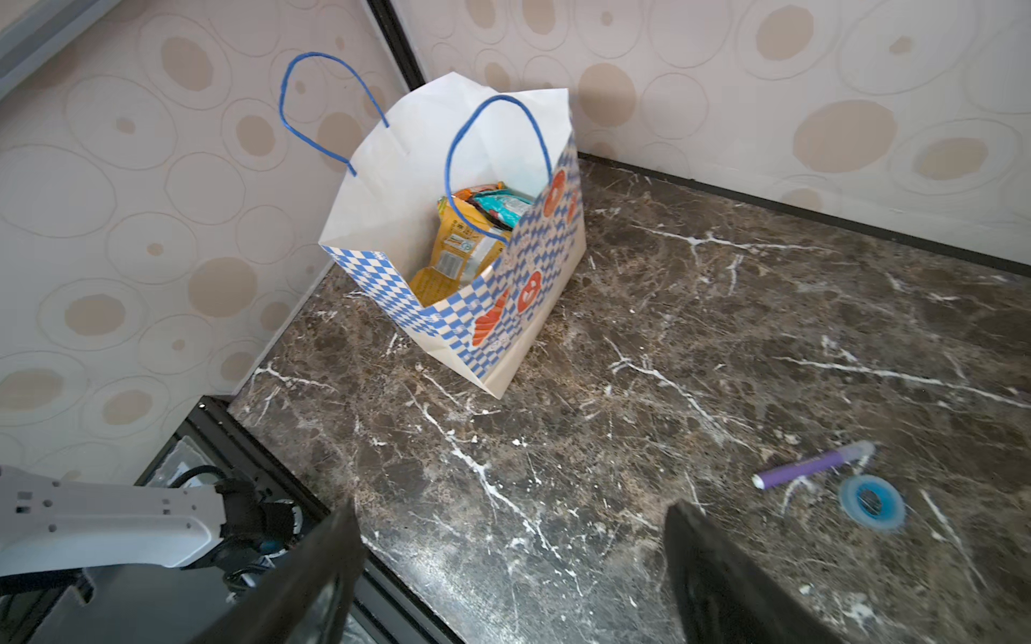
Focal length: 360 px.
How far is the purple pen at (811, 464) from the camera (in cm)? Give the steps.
True size ≈ 14.1 cm
Opposite edges: (753, 484), (874, 445)
Size in the image = √((874 - 753)² + (484 - 445)²) = 127 px
Depth = focal length · true size / size in the image = 360 · 14.1 / 127 = 40.0 cm
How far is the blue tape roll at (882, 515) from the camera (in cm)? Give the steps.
True size ≈ 5.2 cm
Opposite edges: (865, 526), (881, 478)
Size in the image = √((881 - 865)² + (526 - 478)²) = 51 px
Depth = focal length · true size / size in the image = 360 · 5.2 / 51 = 36.7 cm
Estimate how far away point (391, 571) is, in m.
0.484
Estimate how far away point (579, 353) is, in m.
0.543
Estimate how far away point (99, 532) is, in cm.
31.3
